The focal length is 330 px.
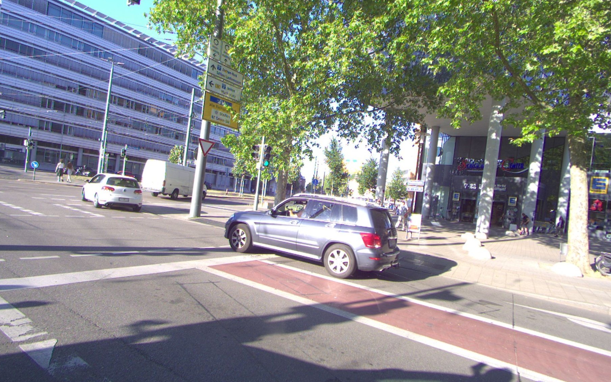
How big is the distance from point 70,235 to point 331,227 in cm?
596

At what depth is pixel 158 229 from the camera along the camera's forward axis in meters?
10.3

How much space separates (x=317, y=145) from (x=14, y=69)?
5428 centimetres

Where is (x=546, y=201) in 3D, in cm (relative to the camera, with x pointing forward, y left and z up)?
(3336, -2413, -102)

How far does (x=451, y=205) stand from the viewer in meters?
35.5

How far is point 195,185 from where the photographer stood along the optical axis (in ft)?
89.5

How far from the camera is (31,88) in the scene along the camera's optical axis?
48.7 m

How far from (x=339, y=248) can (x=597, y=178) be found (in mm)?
36186

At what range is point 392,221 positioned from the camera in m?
6.88

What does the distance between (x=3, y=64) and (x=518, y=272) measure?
2506 inches

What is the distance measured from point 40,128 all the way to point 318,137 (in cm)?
5916

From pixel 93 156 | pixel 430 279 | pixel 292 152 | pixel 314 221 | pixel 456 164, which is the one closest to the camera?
pixel 314 221

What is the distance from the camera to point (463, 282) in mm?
8118

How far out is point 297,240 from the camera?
24.4 feet

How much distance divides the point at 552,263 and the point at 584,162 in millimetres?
4088

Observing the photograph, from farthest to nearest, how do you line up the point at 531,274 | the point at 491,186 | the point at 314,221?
the point at 491,186 > the point at 531,274 > the point at 314,221

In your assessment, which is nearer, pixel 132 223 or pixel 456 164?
pixel 132 223

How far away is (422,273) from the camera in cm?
872

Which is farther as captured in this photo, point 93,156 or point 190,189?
point 93,156

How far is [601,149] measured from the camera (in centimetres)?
3610

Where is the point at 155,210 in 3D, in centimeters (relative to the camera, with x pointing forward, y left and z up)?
(1634, 741, -91)

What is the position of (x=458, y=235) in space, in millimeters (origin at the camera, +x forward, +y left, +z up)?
(21871, -10055, -2839)

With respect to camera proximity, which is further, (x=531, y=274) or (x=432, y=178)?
(x=432, y=178)
